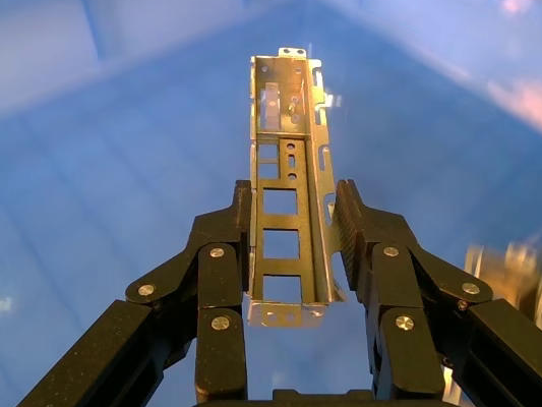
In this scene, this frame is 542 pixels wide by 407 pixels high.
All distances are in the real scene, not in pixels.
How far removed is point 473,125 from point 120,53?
244 mm

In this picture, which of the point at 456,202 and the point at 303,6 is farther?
the point at 303,6

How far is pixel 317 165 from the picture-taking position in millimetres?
173

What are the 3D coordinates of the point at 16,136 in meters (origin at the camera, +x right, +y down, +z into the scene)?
(-0.157, -0.041, 0.269)

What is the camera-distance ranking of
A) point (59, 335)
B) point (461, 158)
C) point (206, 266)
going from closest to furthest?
1. point (206, 266)
2. point (59, 335)
3. point (461, 158)

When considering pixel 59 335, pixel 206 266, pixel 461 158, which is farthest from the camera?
pixel 461 158

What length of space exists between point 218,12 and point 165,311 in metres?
0.285

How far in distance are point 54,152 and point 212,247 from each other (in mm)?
187

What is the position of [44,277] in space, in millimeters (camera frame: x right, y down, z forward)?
(-111, 36, 215)

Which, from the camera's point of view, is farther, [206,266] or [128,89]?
[128,89]

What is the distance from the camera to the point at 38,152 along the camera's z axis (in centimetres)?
26.3

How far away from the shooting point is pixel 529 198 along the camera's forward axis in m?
0.255

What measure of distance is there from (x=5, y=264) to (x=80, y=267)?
38mm

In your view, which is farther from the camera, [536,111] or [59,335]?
[536,111]

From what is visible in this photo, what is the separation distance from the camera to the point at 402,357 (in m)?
0.089

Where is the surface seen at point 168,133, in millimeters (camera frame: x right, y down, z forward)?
(-65, -44, 278)

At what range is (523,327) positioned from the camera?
97mm

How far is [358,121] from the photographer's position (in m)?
0.289

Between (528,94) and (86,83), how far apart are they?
0.293m

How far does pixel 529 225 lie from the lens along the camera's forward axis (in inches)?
9.61

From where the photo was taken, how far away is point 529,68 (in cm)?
27.3

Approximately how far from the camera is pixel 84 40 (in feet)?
0.924
